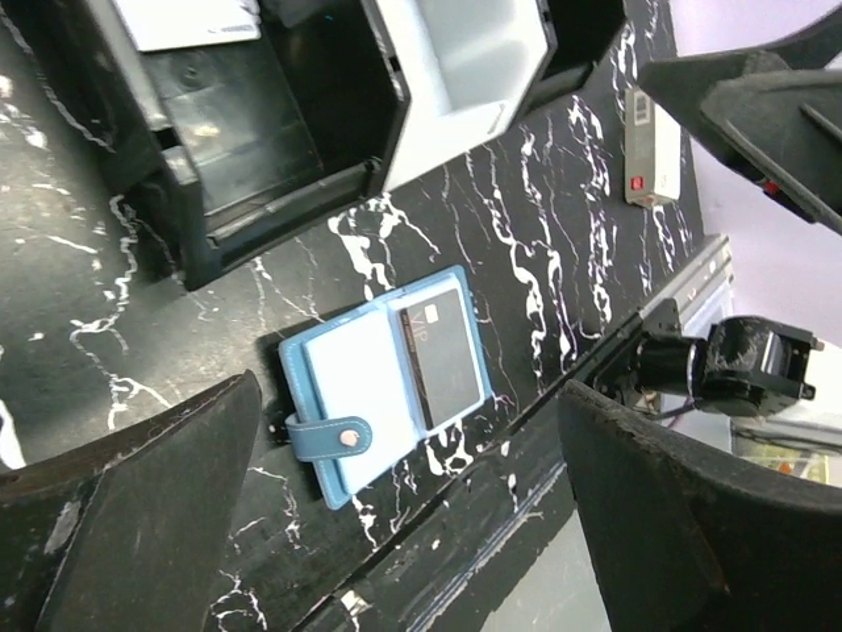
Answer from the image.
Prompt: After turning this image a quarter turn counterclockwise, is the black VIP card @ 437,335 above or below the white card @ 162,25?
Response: Above.

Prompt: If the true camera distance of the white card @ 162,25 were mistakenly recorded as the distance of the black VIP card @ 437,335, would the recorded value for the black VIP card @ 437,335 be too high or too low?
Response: Too low.

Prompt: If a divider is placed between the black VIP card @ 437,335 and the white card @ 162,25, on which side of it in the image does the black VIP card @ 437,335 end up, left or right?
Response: Right.

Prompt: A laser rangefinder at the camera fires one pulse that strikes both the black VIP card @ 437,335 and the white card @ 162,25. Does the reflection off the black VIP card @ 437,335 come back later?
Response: Yes.

